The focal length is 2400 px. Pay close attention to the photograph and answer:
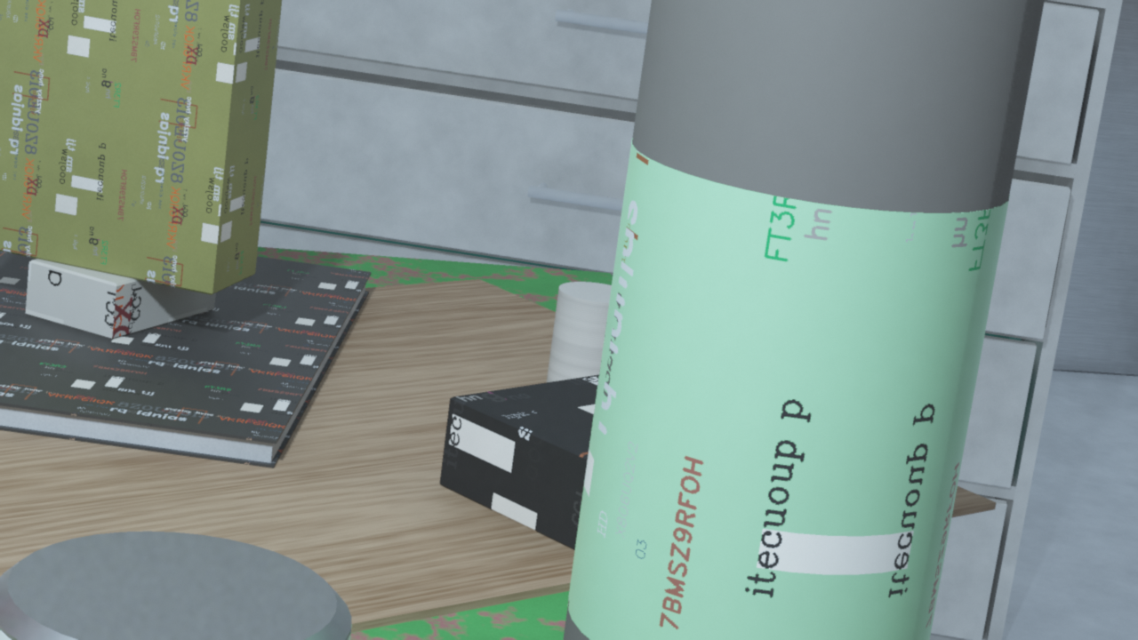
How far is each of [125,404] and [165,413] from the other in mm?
14

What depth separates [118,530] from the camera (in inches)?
27.37

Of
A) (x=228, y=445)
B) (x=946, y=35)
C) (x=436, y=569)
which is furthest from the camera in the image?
(x=228, y=445)

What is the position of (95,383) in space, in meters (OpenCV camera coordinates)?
(-0.157, 0.021, 0.795)

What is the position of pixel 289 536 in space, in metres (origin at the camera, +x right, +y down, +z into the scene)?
(-0.083, 0.064, 0.708)

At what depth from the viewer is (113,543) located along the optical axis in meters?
0.590

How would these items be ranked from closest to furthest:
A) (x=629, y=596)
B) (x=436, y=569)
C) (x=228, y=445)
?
(x=629, y=596) < (x=436, y=569) < (x=228, y=445)

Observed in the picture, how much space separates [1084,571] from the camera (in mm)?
2671

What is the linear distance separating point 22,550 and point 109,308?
0.185 m

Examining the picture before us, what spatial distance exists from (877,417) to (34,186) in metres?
0.419

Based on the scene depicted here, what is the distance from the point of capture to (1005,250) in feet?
7.360

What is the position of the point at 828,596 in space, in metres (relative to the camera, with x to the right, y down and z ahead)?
(0.058, 0.062, 0.538)

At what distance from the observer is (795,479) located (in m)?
0.529

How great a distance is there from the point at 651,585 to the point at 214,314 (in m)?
0.385

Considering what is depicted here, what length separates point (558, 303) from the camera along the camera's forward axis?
886 millimetres

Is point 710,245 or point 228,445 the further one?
point 228,445

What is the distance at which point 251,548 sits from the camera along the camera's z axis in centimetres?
59.8

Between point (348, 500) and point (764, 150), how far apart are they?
272mm

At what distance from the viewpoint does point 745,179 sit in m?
0.517

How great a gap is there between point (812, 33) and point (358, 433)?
34.3 centimetres

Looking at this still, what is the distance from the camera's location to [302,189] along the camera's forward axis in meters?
2.312

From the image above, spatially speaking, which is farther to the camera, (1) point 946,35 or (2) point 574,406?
(2) point 574,406
